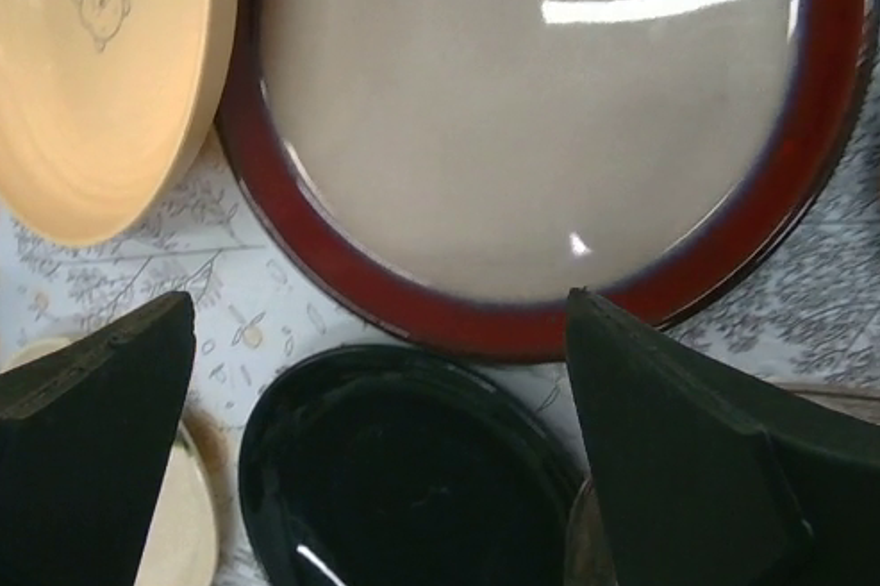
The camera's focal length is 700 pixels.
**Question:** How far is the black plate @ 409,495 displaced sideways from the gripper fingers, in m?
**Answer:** 0.011 metres right

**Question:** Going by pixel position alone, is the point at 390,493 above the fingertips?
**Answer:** nope

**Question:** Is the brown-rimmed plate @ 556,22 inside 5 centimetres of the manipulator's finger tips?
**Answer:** nope

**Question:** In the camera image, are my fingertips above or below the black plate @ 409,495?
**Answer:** above

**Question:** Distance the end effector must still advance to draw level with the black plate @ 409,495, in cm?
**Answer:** roughly 1.0 centimetres

